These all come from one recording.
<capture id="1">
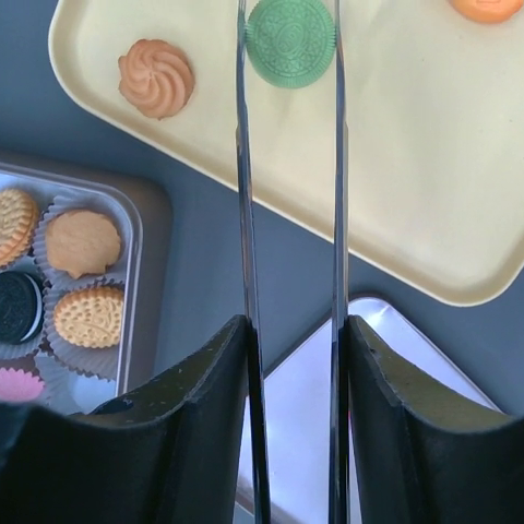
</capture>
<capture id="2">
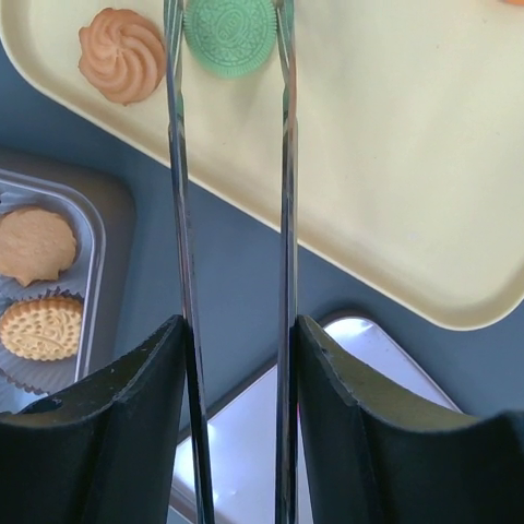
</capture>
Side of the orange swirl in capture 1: left.
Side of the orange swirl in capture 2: left.
